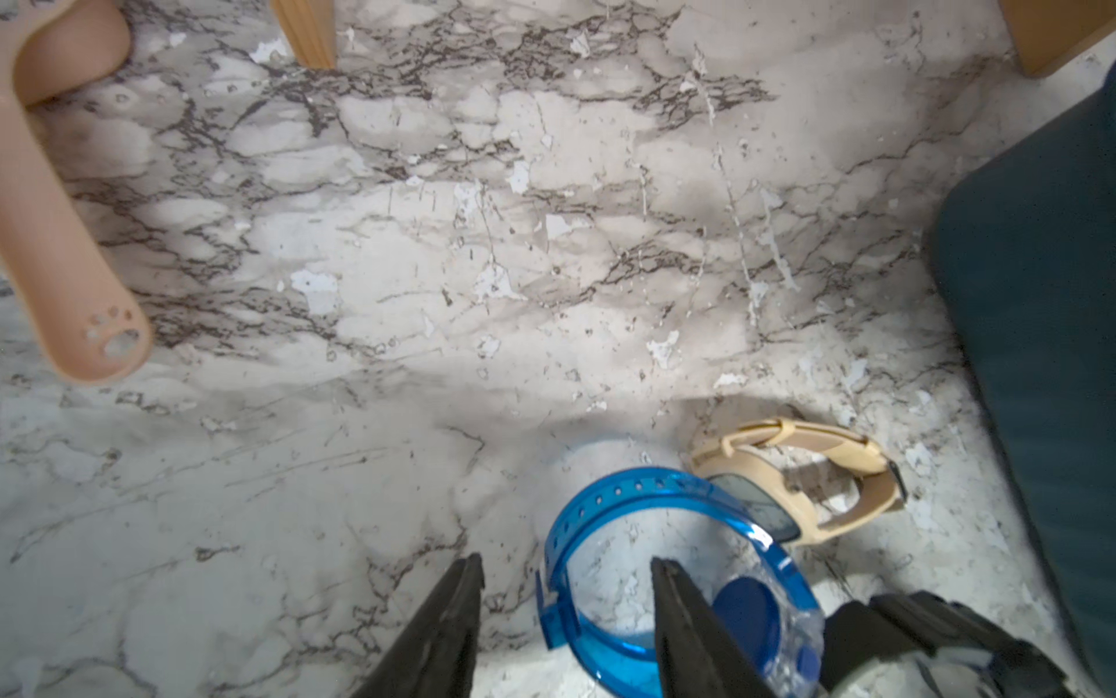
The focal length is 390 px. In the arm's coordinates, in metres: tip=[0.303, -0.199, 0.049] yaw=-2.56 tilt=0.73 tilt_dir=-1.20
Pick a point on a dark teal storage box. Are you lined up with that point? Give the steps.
Dark teal storage box: at (1025, 236)
Going straight down, the gripper lands at: (543, 544)
Offset right in the picture ≈ 0.170 m
Offset up in the picture ≈ 0.098 m
Picture right, in the arm's axes = (cos(yaw), sin(yaw)) = (cos(-2.56), sin(-2.56)) = (-0.836, -0.549)
Picture up, in the arm's axes = (-sin(yaw), cos(yaw)) = (0.549, -0.836)
Move = offset right × picture right + offset up × picture up = 0.170 × (-0.836, -0.549) + 0.098 × (0.549, -0.836) = (-0.088, -0.175) m
Target = tip + move = (0.303, -0.199) + (-0.088, -0.175) = (0.215, -0.374) m
Distance to move = √((-0.088)² + (-0.175)²) = 0.196 m
Lined up (within 0.02 m)? 0.196 ≥ 0.02, so no
